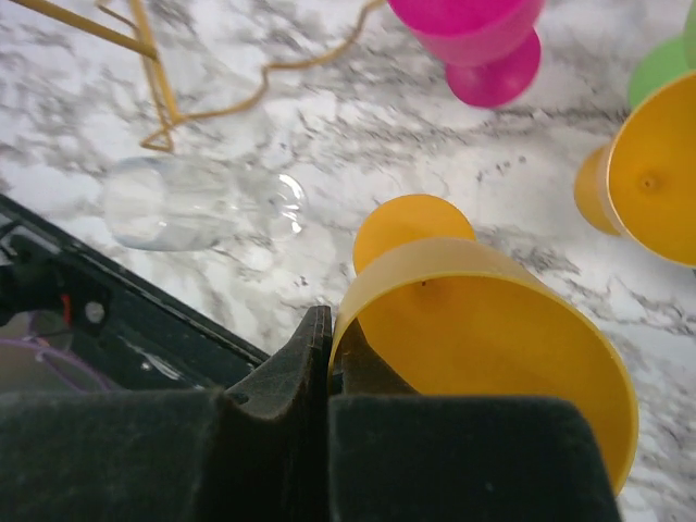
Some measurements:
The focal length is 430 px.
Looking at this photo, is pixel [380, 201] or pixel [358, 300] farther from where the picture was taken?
pixel [380, 201]
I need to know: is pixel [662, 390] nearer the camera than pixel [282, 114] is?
Yes
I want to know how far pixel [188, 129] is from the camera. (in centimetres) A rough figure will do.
47
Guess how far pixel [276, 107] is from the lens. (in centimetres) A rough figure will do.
43
